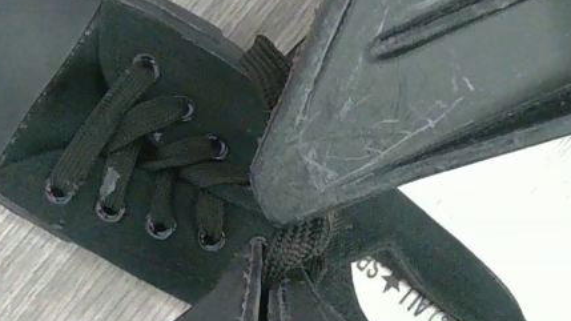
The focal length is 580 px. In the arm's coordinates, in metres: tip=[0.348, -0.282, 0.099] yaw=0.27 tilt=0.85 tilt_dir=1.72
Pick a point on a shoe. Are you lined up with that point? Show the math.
Shoe: at (91, 99)
Going straight down, the gripper lands at: (236, 226)
Offset right in the picture ≈ -0.048 m
Offset up in the picture ≈ 0.044 m
Picture right, in the arm's axes = (cos(yaw), sin(yaw)) = (cos(0.27), sin(0.27)) = (0.964, 0.267)
Picture up, in the arm's axes = (-sin(yaw), cos(yaw)) = (-0.267, 0.964)
Move = offset right × picture right + offset up × picture up = -0.048 × (0.964, 0.267) + 0.044 × (-0.267, 0.964) = (-0.058, 0.030) m
Goal = tip + move = (0.348, -0.282) + (-0.058, 0.030) = (0.290, -0.252) m
Distance to move = √((-0.058)² + 0.030²) = 0.065 m
Lined up (within 0.02 m)? 0.065 ≥ 0.02, so no
